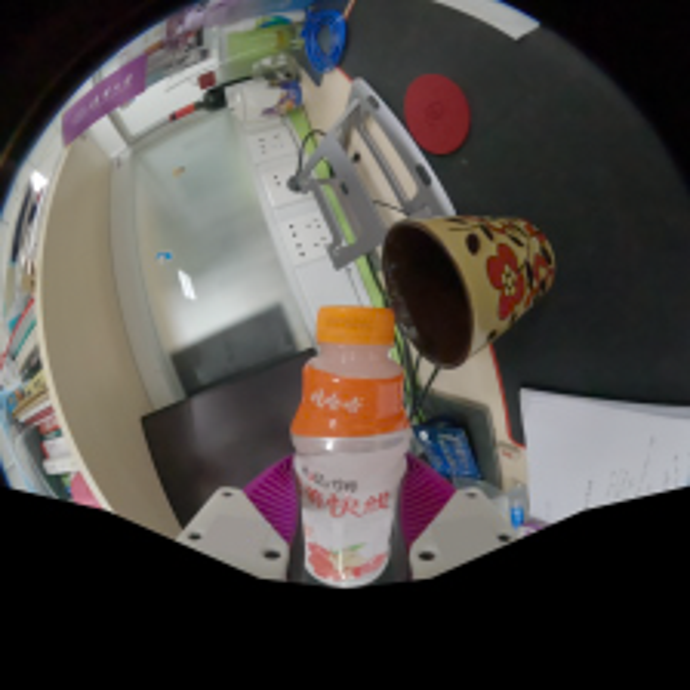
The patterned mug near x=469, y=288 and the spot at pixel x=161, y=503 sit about 18 inches from each other.
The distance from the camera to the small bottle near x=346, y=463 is 4 inches.
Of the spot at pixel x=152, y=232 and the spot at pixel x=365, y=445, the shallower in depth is the spot at pixel x=365, y=445.
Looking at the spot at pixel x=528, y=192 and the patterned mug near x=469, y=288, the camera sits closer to the patterned mug near x=469, y=288.
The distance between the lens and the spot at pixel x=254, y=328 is 18 inches.
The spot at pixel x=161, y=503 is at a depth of 11 inches.
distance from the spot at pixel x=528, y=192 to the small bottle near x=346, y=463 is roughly 8 inches
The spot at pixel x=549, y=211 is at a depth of 5 inches.
